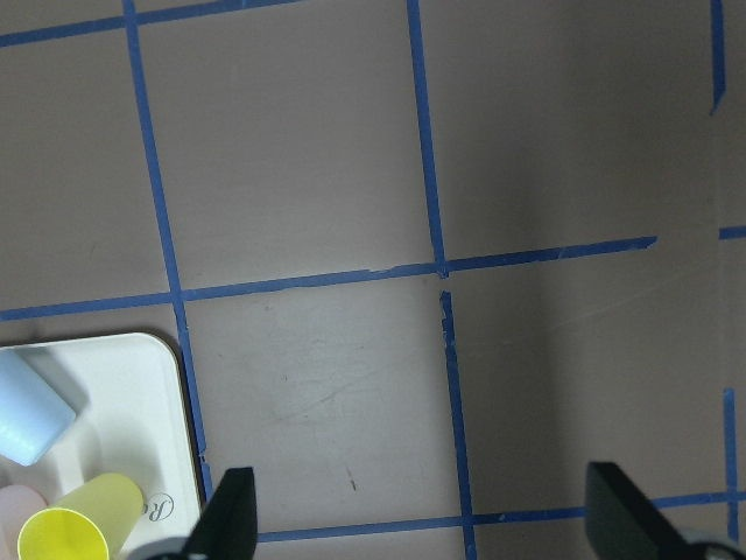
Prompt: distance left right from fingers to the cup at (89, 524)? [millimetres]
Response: left by 270 millimetres

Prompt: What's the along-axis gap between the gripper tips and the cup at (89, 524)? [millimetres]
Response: 297 millimetres

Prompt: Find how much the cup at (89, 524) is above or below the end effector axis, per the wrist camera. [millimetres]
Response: down by 193 millimetres

